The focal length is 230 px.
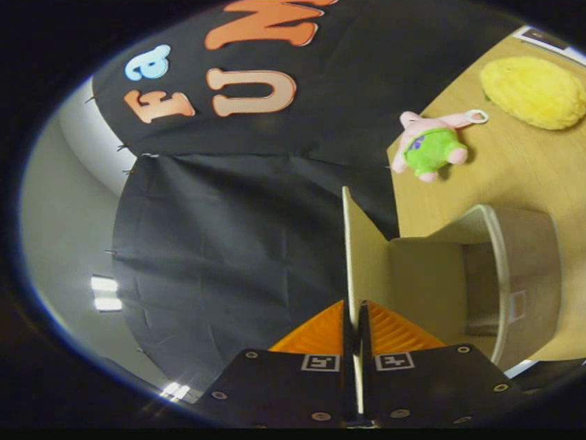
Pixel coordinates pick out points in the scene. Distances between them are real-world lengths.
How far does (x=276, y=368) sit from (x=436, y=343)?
73mm

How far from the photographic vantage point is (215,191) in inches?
29.25

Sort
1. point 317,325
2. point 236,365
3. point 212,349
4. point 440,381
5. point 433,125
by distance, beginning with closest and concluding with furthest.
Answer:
point 440,381, point 236,365, point 317,325, point 433,125, point 212,349

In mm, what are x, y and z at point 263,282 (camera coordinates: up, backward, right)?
(-200, -705, -96)

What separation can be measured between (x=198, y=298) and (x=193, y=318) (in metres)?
0.082

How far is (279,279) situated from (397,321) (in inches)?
24.84

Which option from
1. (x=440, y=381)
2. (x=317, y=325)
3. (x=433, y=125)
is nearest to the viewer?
(x=440, y=381)

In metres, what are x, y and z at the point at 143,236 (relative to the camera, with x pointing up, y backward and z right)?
(-0.047, -0.690, -0.571)

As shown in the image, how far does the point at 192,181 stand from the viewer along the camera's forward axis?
747 mm

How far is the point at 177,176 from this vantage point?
0.745 metres

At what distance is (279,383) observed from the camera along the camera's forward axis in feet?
0.205

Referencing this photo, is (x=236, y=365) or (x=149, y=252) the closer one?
(x=236, y=365)

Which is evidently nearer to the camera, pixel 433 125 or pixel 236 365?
pixel 236 365

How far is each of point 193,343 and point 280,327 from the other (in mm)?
344

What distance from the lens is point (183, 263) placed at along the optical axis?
69.2 centimetres

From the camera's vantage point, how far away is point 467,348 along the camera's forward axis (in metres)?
0.058

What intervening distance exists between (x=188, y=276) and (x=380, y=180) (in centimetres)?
75.7

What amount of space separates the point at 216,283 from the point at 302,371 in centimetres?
69.0

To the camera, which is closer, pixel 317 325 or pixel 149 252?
pixel 317 325

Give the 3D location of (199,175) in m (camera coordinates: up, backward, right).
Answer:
(0.165, -0.750, -0.346)

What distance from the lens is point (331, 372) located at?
67 mm

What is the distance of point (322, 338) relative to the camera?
97 millimetres

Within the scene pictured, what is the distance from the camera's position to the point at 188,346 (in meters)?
0.646
